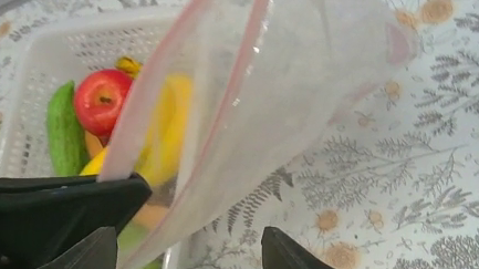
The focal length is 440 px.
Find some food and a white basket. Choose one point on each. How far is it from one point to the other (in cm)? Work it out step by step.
Food: at (101, 94), depth ≈ 47.3 cm
White basket: at (66, 50), depth ≈ 53.9 cm
Gap in the image plane ≈ 8.9 cm
Depth gap = 53.9 − 47.3 = 6.6 cm
Straight-line distance = √(gap in the image plane² + depth gap²) = √(8.9² + 6.6²) = 11.1 cm
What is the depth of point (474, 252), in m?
0.374
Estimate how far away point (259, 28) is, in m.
0.176
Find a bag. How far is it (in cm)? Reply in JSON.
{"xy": [276, 49], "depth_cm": 18.6}
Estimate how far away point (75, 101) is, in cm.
48.2
